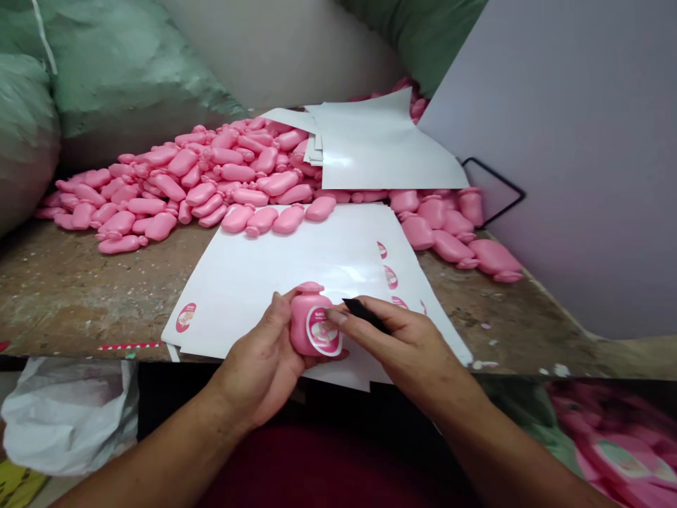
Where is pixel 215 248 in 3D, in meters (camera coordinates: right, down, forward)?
(-0.189, -0.013, 0.312)

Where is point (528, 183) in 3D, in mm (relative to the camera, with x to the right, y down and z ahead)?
(240, -128, 423)

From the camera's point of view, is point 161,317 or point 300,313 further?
point 161,317

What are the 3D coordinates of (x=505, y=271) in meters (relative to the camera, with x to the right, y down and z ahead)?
(0.203, 0.031, 0.397)

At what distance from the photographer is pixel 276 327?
0.548ft

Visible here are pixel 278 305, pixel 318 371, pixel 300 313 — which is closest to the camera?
pixel 278 305

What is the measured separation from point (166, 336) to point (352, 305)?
0.238 m

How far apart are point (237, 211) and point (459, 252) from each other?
35.3 cm

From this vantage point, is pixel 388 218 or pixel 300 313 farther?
pixel 388 218

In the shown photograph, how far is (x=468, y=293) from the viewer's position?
0.383 meters

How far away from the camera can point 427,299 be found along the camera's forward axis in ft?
1.110

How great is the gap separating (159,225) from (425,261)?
460mm

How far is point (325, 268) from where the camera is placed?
1.088ft

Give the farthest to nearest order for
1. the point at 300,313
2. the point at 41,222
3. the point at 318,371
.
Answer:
the point at 41,222 → the point at 318,371 → the point at 300,313

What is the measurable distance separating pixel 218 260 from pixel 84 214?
34.1 cm

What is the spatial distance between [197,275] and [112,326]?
152mm

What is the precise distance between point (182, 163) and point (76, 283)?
1.167ft

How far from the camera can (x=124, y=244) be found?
0.292m

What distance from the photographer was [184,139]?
0.402m

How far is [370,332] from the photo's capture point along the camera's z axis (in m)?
0.183

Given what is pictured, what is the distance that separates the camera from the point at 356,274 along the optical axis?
1.101ft

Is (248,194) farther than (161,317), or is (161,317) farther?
(248,194)

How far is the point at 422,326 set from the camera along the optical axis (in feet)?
0.639
